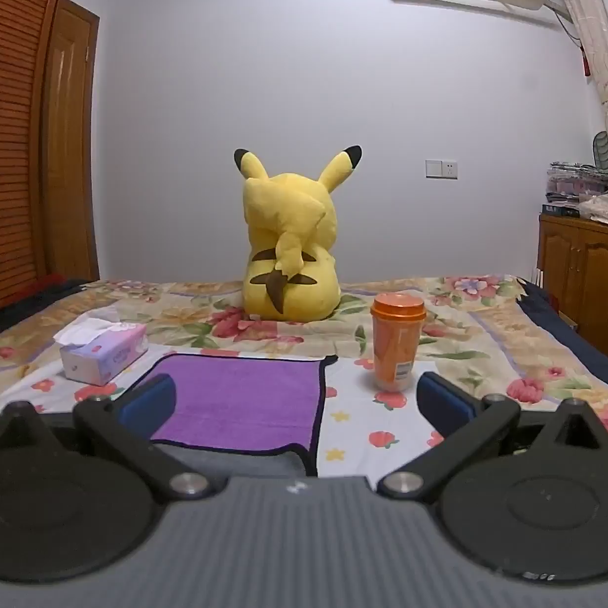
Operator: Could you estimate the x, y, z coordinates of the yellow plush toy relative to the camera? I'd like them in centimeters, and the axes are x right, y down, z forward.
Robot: -2.0, -17.6, 78.7
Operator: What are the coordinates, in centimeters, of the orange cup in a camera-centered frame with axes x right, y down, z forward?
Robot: 13.4, 3.2, 47.8
